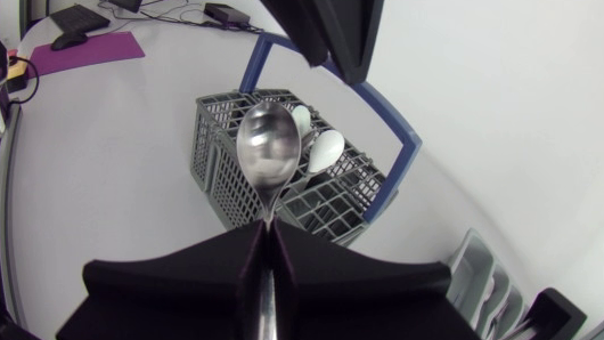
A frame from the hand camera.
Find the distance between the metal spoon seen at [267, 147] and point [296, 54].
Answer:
93.7 centimeters
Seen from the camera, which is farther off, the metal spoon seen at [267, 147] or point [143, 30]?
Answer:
point [143, 30]
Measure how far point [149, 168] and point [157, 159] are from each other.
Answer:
2.2 centimeters
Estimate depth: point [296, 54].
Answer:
93.4 centimeters
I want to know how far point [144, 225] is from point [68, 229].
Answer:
10.1 centimeters
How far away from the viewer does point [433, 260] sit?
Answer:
40.1 centimeters
